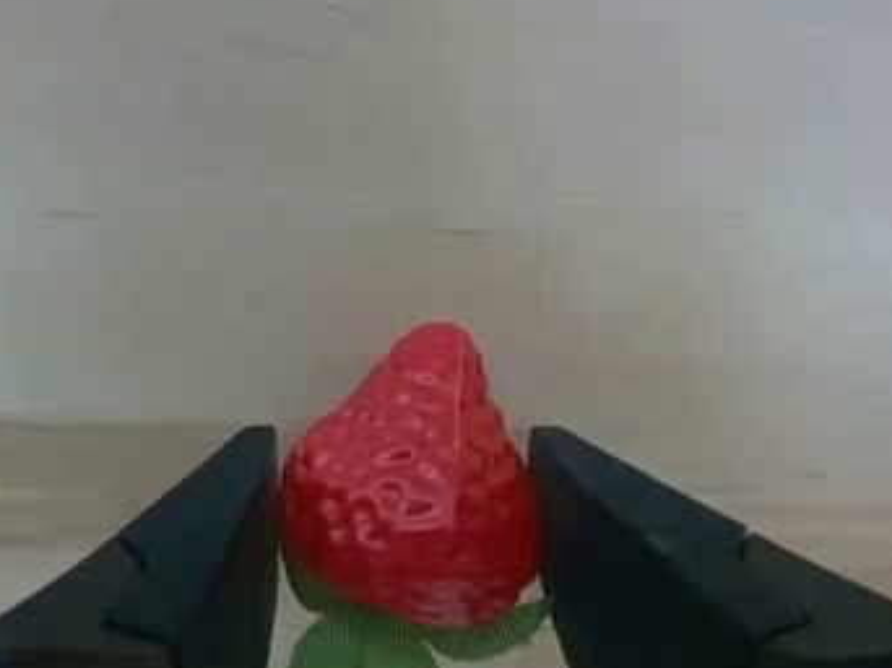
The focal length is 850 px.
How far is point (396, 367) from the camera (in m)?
0.110
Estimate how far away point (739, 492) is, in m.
0.126
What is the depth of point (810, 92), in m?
0.112
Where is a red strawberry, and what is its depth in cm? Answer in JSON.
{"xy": [409, 489], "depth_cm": 10.0}
